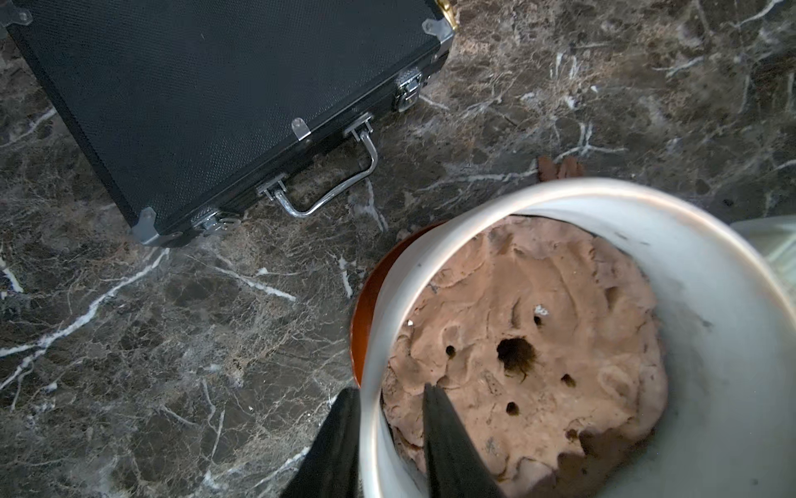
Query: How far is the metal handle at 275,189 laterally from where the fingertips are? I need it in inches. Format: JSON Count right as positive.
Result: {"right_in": -4.2}
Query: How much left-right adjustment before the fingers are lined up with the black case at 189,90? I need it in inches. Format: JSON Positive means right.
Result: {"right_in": -6.3}
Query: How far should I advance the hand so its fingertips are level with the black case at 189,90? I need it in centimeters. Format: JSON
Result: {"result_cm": 18.5}
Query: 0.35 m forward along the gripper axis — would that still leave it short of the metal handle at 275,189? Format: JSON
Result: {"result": false}
